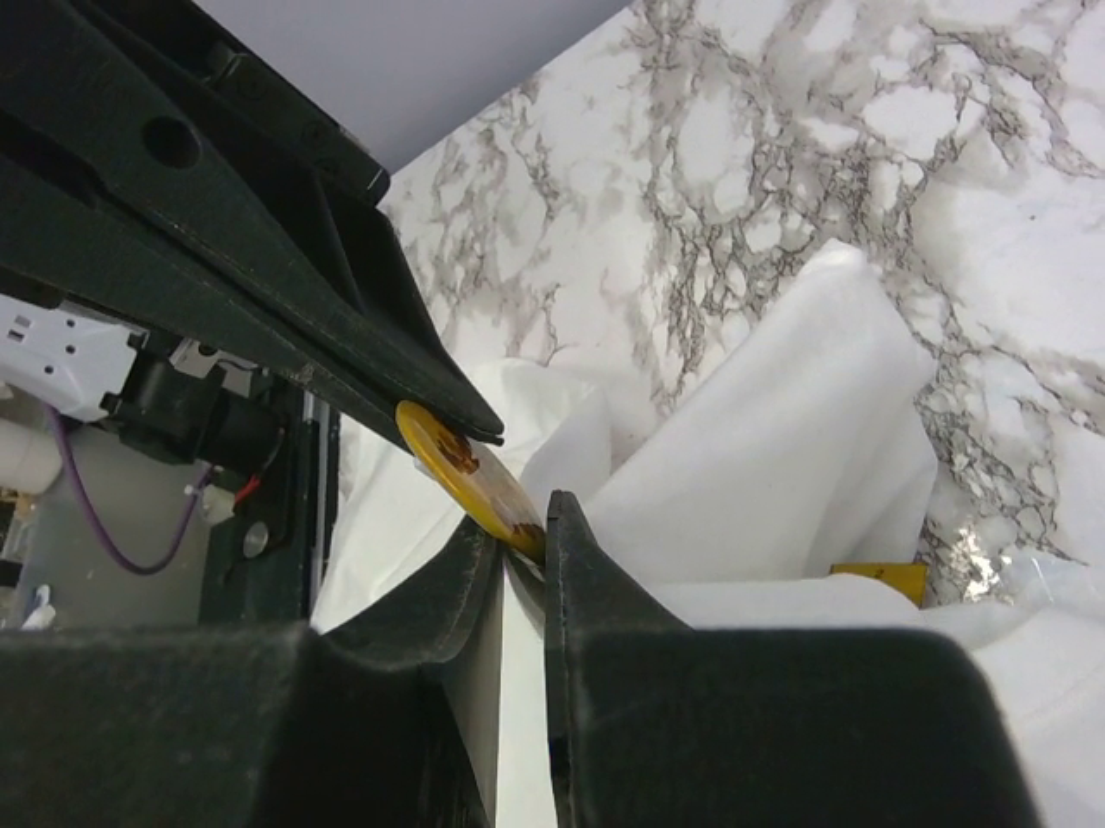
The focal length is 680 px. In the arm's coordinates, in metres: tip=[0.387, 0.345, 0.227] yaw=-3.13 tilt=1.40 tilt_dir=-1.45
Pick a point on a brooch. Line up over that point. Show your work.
Brooch: pixel (458, 466)
Where the gripper would land: (784, 644)
Gap right in the image ≈ -0.001 m
Gap up in the image ≈ 0.000 m
Image right, in the arm's axes = (cos(yaw), sin(yaw)) = (cos(-3.13), sin(-3.13)) = (-1.000, -0.012)
Image up, in the arm's axes = (-sin(yaw), cos(yaw)) = (0.012, -1.000)
Move = gap right × image right + gap up × image up = -0.001 × (-1.000, -0.012) + 0.000 × (0.012, -1.000) = (0.001, 0.000) m
New position = tip + move = (0.387, 0.345) + (0.001, 0.000) = (0.388, 0.345) m
Distance to move = √(0.001² + 0.000²) = 0.001 m
Lined up already (within 0.02 m)? 0.001 < 0.02, so yes
